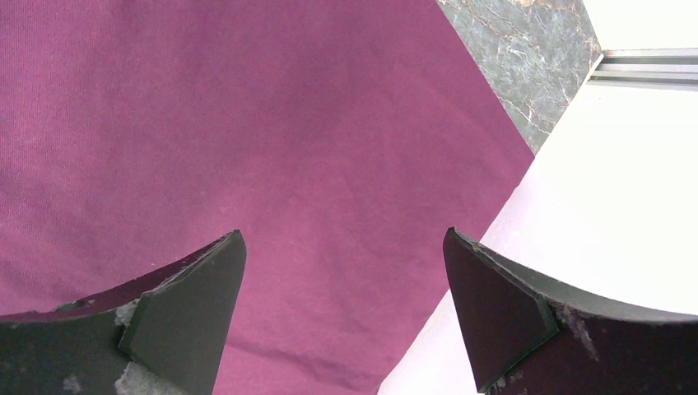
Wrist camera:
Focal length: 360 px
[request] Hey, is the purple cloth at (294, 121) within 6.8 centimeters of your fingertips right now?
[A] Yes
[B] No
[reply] B
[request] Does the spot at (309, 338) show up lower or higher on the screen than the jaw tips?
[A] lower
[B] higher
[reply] A
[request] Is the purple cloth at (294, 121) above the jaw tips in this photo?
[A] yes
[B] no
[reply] A
